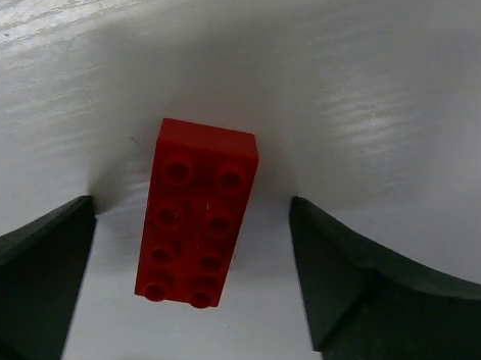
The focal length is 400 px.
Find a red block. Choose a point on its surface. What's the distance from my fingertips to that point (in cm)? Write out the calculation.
Where the fingertips would meet: at (190, 207), depth ≈ 14.9 cm
Red block: at (204, 164), depth ≈ 11.9 cm
Ahead = object depth - fingertip depth = 11.9 - 14.9 = -3.0 cm
Right of the fingertips ≈ 0.5 cm
Down from the fingertips ≈ -1.7 cm
Total distance = √(ahead² + right² + down²) = √((-3.0)² + 0.5² + (-1.7)²) = 3.5 cm
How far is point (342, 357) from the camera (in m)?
0.091
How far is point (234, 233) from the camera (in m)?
0.129
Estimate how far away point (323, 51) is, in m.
0.123
